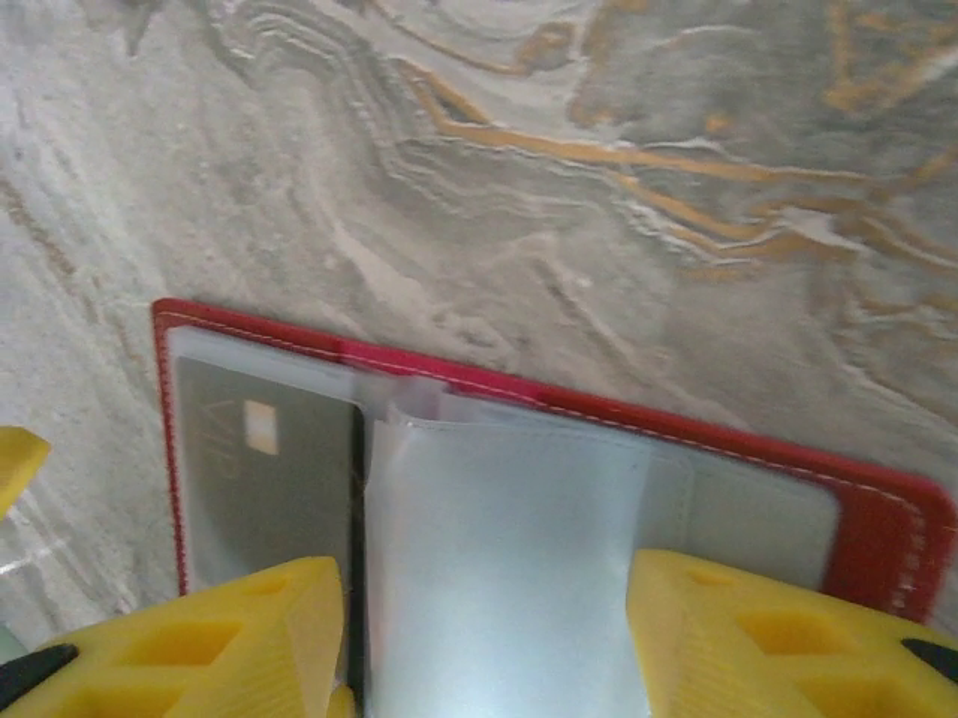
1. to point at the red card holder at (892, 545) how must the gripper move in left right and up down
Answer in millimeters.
right by 54 millimetres, up by 17 millimetres
